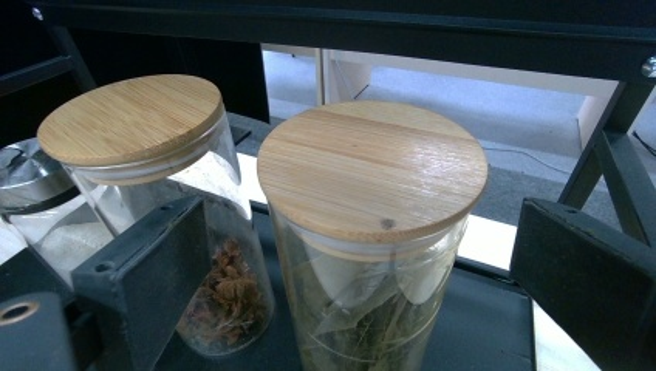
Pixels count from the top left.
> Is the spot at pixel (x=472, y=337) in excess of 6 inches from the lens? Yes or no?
Yes.
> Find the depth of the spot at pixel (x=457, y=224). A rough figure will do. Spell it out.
Three inches.
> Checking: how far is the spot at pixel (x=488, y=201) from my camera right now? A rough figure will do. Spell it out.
Fifty inches.
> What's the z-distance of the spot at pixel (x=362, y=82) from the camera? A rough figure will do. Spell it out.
Seventy-eight inches.
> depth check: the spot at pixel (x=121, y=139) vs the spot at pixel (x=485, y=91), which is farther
The spot at pixel (x=485, y=91).
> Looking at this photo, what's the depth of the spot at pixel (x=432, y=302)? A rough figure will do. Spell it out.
Five inches.
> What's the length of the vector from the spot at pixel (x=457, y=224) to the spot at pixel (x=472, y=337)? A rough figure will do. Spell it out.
Six inches.
